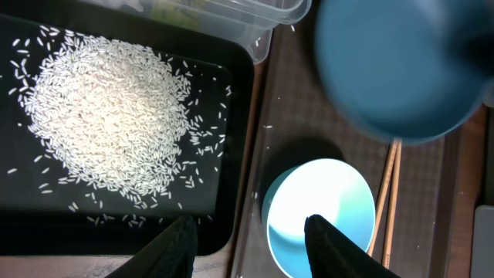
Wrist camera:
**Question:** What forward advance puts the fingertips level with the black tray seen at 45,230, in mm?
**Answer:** Ignoring sideways offset, the black tray seen at 45,230 is ahead of the fingertips along the tool axis by 82 millimetres.

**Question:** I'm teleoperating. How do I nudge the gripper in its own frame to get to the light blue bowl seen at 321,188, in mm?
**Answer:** The TCP reaches the light blue bowl seen at 321,188 after a tool-frame translation of 83 millimetres right, 103 millimetres down and 160 millimetres forward.

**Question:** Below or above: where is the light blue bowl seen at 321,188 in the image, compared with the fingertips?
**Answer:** In the image, the light blue bowl seen at 321,188 is above the fingertips.

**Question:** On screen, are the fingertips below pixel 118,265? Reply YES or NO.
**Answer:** NO.

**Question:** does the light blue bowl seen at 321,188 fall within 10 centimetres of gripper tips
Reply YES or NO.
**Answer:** NO.

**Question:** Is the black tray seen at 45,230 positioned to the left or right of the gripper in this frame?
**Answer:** Aligning the TCP with the black tray seen at 45,230 requires a shift to the left.

